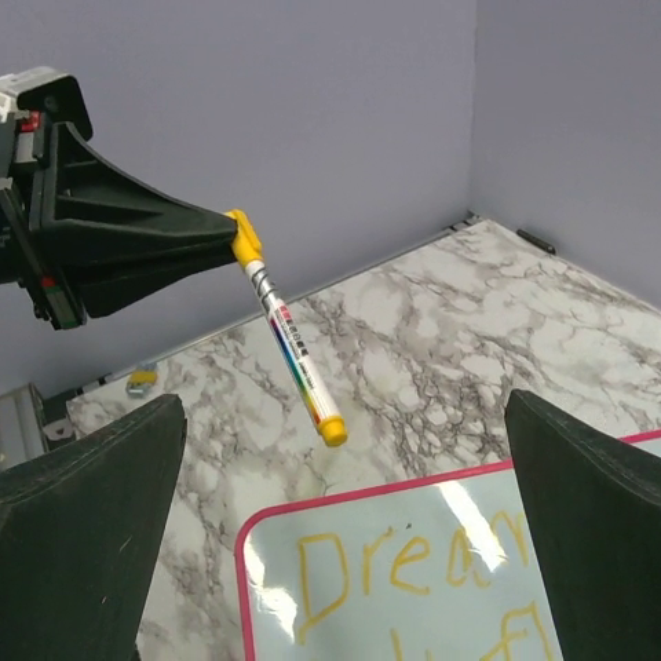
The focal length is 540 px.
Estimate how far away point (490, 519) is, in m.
0.358
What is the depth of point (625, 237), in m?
0.731
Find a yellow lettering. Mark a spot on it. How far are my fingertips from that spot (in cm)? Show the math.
Where the fingertips would meet: at (345, 405), depth ≈ 14.9 cm
Yellow lettering: at (313, 618), depth ≈ 32.9 cm
Forward = object depth - fingertip depth = 32.9 - 14.9 = 18.0 cm
Right of the fingertips ≈ -2.7 cm
Down from the fingertips ≈ 15.5 cm
Total distance = √(forward² + right² + down²) = √(18.0² + (-2.7)² + 15.5²) = 23.9 cm
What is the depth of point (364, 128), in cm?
77.6
